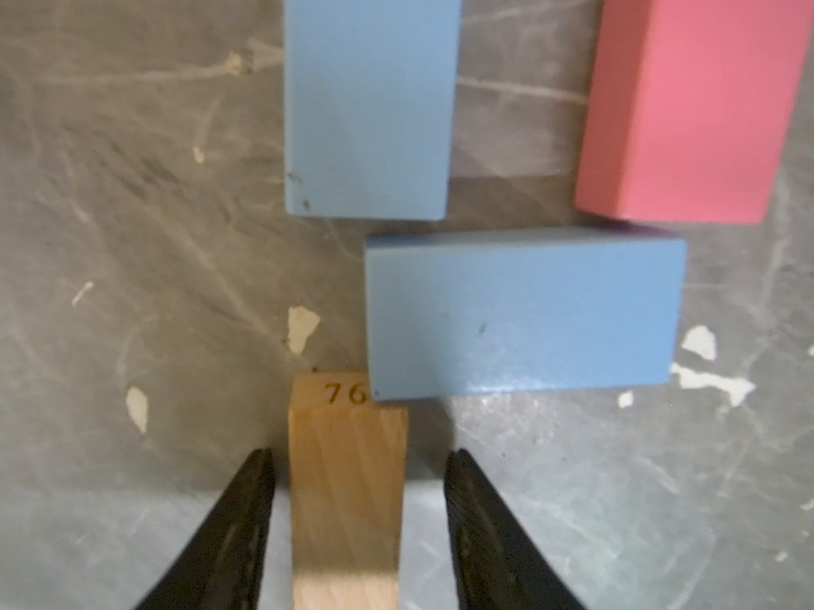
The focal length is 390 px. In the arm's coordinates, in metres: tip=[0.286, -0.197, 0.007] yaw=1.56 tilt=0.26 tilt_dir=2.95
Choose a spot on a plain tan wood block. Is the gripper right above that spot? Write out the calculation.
Plain tan wood block: at (346, 510)
Where the gripper would land: (352, 471)
Offset right in the image ~ -0.002 m
Offset up in the image ~ 0.000 m
Image right, in the arm's axes = (cos(yaw), sin(yaw)) = (cos(1.56), sin(1.56)) = (0.011, 1.000)
Image up, in the arm's axes = (-sin(yaw), cos(yaw)) = (-1.000, 0.011)
Move = offset right * image right + offset up * image up = -0.002 * (0.011, 1.000) + 0.000 * (-1.000, 0.011) = (0.000, -0.002) m
Target = tip + move = (0.286, -0.197) + (0.000, -0.002) = (0.286, -0.199) m
Distance to move = sqrt(0.000**2 + (-0.002)**2) = 0.002 m
Lined up (within 0.02 m)? 0.002 < 0.02, so yes
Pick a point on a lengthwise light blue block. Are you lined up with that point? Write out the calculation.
Lengthwise light blue block: at (368, 65)
Where the gripper would land: (352, 471)
Offset right in the image ~ 0.003 m
Offset up in the image ~ 0.084 m
Image right, in the arm's axes = (cos(yaw), sin(yaw)) = (cos(1.56), sin(1.56)) = (0.011, 1.000)
Image up, in the arm's axes = (-sin(yaw), cos(yaw)) = (-1.000, 0.011)
Move = offset right * image right + offset up * image up = 0.003 * (0.011, 1.000) + 0.084 * (-1.000, 0.011) = (-0.084, 0.004) m
Target = tip + move = (0.286, -0.197) + (-0.084, 0.004) = (0.202, -0.193) m
Distance to move = sqrt((-0.084)**2 + 0.004**2) = 0.084 m
Lined up (within 0.02 m)? 0.084 >= 0.02, so no
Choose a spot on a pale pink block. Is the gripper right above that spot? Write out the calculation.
Pale pink block: at (696, 65)
Where the gripper would land: (352, 471)
Offset right in the image ~ 0.059 m
Offset up in the image ~ 0.084 m
Image right, in the arm's axes = (cos(yaw), sin(yaw)) = (cos(1.56), sin(1.56)) = (0.011, 1.000)
Image up, in the arm's axes = (-sin(yaw), cos(yaw)) = (-1.000, 0.011)
Move = offset right * image right + offset up * image up = 0.059 * (0.011, 1.000) + 0.084 * (-1.000, 0.011) = (-0.083, 0.060) m
Target = tip + move = (0.286, -0.197) + (-0.083, 0.060) = (0.203, -0.137) m
Distance to move = sqrt((-0.083)**2 + 0.060**2) = 0.102 m
Lined up (within 0.02 m)? 0.102 >= 0.02, so no
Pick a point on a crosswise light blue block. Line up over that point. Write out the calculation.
Crosswise light blue block: at (522, 313)
Where the gripper would land: (352, 471)
Offset right in the image ~ 0.033 m
Offset up in the image ~ 0.042 m
Image right, in the arm's axes = (cos(yaw), sin(yaw)) = (cos(1.56), sin(1.56)) = (0.011, 1.000)
Image up, in the arm's axes = (-sin(yaw), cos(yaw)) = (-1.000, 0.011)
Move = offset right * image right + offset up * image up = 0.033 * (0.011, 1.000) + 0.042 * (-1.000, 0.011) = (-0.042, 0.033) m
Target = tip + move = (0.286, -0.197) + (-0.042, 0.033) = (0.244, -0.164) m
Distance to move = sqrt((-0.042)**2 + 0.033**2) = 0.053 m
Lined up already (within 0.02 m)? 0.053 >= 0.02, so no
